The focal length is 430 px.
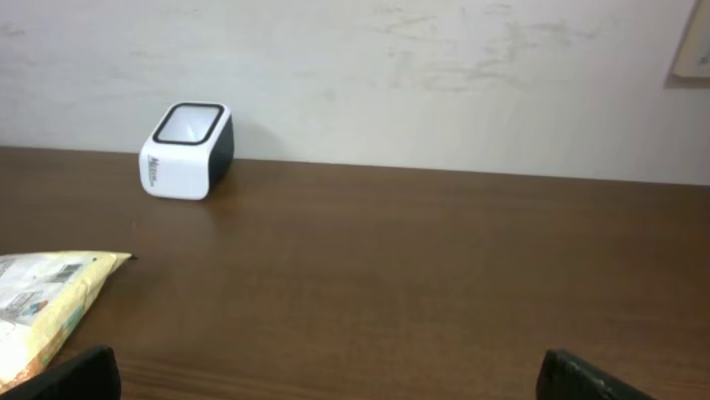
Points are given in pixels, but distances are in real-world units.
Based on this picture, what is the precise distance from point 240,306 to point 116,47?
1.461 feet

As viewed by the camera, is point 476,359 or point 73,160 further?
point 73,160

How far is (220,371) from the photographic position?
0.298 meters

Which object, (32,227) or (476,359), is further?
(32,227)

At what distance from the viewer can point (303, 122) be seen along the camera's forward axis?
2.019ft

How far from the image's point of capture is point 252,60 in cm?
58.1

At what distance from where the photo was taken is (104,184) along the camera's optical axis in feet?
1.815

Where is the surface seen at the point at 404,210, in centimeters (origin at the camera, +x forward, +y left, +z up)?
(52.3, -5.8, -1.2)

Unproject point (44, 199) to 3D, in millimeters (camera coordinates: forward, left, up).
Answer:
(514, 389, 1)

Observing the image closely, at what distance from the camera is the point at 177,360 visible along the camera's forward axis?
305 mm

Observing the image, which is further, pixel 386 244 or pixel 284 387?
pixel 386 244

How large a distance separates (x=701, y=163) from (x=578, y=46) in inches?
9.42

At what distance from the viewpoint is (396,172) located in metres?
0.620

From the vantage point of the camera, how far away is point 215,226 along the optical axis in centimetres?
47.2

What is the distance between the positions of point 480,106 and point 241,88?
1.068ft

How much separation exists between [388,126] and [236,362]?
0.396 meters

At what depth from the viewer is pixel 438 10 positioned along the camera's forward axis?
0.536 meters

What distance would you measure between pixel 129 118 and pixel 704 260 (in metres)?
0.737

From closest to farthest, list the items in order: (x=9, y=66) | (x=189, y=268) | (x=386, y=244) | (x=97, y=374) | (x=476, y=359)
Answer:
(x=97, y=374) → (x=476, y=359) → (x=189, y=268) → (x=386, y=244) → (x=9, y=66)

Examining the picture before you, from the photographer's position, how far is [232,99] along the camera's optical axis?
607 millimetres

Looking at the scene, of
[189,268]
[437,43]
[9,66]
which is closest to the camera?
[189,268]

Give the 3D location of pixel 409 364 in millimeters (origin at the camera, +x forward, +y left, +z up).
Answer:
(314, -39, -120)
